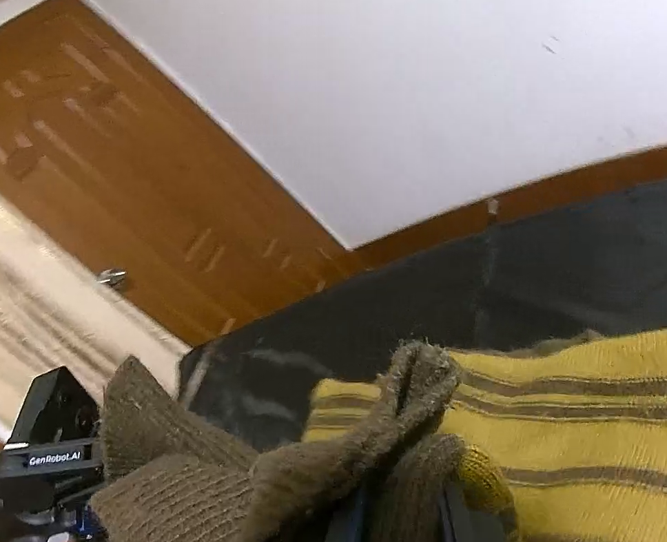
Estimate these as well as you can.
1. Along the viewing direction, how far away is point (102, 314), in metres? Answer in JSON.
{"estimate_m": 1.009}
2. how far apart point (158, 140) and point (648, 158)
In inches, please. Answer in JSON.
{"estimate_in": 66.6}
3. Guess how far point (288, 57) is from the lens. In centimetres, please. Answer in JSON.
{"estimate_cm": 133.6}
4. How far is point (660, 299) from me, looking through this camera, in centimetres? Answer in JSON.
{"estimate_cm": 19.5}
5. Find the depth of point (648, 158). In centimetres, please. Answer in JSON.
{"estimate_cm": 112.6}
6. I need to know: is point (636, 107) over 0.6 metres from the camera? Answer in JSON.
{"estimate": true}
